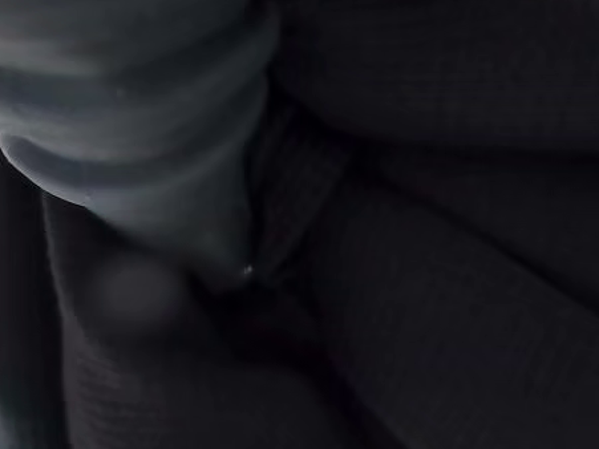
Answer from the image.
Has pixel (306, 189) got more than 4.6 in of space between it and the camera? No
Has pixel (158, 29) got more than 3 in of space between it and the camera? No
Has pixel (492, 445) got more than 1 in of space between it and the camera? Yes
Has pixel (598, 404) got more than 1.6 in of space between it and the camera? Yes
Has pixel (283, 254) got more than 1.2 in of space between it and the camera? Yes
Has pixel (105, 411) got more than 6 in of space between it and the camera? No
